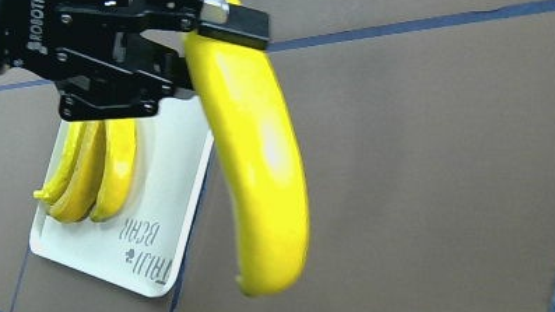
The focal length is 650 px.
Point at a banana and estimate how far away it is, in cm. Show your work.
Position in the image: (267, 270)
Opposite edges: (228, 43), (285, 288)
Size in the image = sqrt((285 - 228)^2 + (288 - 43)^2) = 252 px
True size ≈ 13.8 cm
Distance = focal length * true size / size in the image = 650 * 13.8 / 252 = 35.6 cm
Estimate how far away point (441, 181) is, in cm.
50.8
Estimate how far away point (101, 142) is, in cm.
87.8
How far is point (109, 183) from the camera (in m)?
0.82
